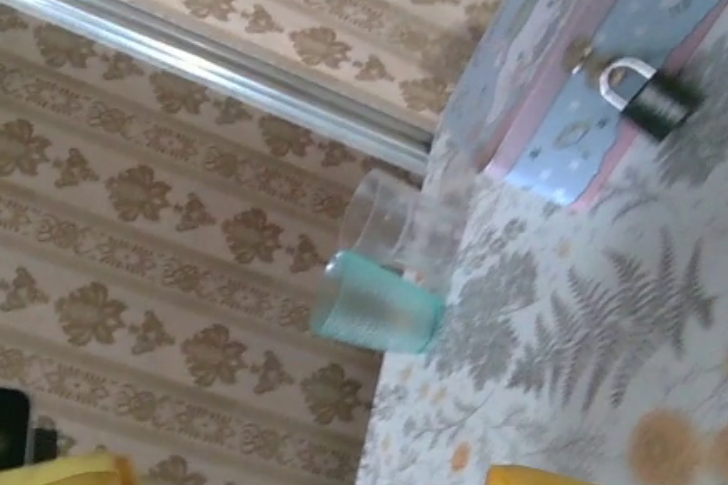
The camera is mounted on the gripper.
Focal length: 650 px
Q: How long is the padlock @ (663, 104), as best you can tell?
[1] 94 millimetres [2] 29 millimetres [3] 53 millimetres
A: 3
Q: will need to grip the teal cup @ (370, 309), how wide is it
[1] 101 millimetres [2] 70 millimetres
A: 2
Q: What is the distance between the teal cup @ (370, 309) and the padlock @ (663, 104), measured point to point?
[1] 173 millimetres [2] 264 millimetres
A: 2
